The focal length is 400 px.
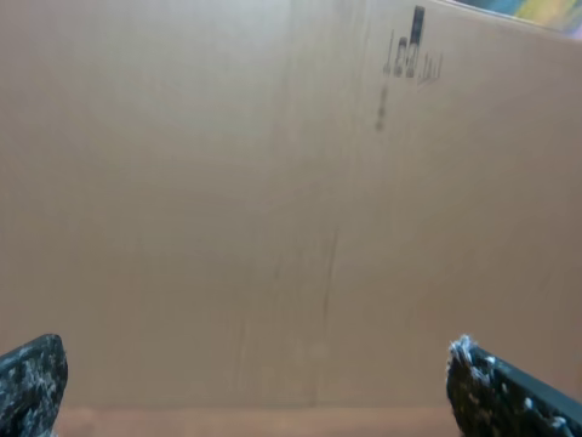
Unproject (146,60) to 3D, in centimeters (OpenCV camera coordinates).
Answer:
(-21.9, -23.8, 57.7)

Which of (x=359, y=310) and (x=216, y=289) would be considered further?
(x=359, y=310)

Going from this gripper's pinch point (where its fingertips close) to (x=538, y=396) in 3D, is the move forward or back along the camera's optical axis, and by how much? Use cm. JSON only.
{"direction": "back", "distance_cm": 2.5}

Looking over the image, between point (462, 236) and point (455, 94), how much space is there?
0.267 metres

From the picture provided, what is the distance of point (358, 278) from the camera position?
0.724 metres

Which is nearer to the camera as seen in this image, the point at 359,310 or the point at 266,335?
the point at 266,335

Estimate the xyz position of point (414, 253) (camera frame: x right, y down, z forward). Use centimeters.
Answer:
(22.8, 6.5, 75.5)

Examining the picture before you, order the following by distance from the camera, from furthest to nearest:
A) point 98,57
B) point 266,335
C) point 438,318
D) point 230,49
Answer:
point 438,318 > point 266,335 > point 230,49 > point 98,57

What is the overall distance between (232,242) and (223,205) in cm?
6.2

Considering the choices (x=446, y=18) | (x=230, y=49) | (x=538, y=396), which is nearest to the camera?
(x=538, y=396)

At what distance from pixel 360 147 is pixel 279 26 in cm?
24.2

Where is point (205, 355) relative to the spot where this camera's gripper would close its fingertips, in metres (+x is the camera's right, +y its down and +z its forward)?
(-0.135, 0.192, 0.548)

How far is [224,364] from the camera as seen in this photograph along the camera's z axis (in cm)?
65.4

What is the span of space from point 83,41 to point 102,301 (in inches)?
15.23

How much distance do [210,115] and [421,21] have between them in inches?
16.19

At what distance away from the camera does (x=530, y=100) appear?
79.5cm

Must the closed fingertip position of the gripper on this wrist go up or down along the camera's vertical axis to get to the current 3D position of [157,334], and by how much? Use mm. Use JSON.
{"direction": "down", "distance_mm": 152}

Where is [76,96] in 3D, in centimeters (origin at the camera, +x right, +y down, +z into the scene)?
(-31.3, -17.8, 55.2)

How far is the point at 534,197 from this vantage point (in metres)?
0.823

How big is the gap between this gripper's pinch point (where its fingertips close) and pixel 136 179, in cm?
55.3

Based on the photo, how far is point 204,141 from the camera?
617mm

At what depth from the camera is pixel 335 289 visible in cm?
71.1

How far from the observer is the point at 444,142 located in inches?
29.48

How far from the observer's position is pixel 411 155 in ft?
2.400

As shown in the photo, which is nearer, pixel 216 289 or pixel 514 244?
pixel 216 289

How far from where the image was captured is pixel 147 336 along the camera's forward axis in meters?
0.612

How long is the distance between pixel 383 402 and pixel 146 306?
0.475m
